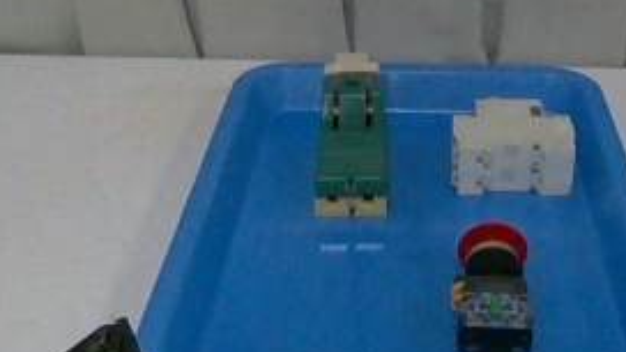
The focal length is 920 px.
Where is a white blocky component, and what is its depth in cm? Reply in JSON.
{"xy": [512, 148], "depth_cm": 57.1}
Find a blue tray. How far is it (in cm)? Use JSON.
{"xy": [281, 304], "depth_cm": 49.5}
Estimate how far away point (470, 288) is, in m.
0.461
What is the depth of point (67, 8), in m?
0.722
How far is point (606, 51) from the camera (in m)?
0.733
